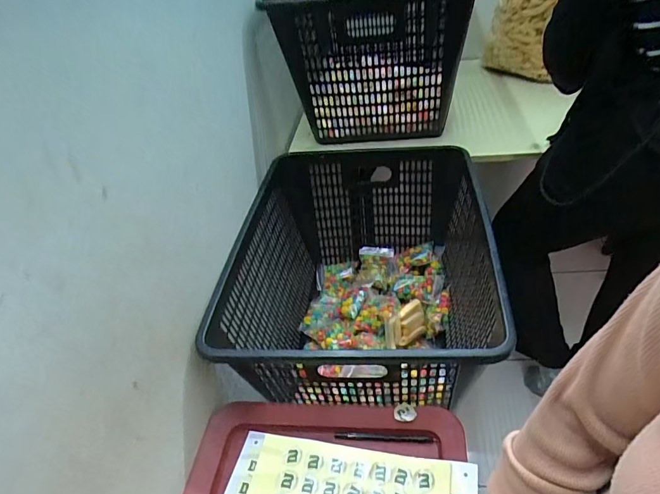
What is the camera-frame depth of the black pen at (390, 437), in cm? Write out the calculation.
Opposite edges: (334, 435), (434, 438)
True size across the view ≈ 14.5 cm
Size in pixels = √((434 - 334)² + (438 - 435)²) = 100 px
Focal length ≈ 420 px
Depth = focal length · true size / size in pixels = 420 · 14.5 / 100 = 60.9 cm
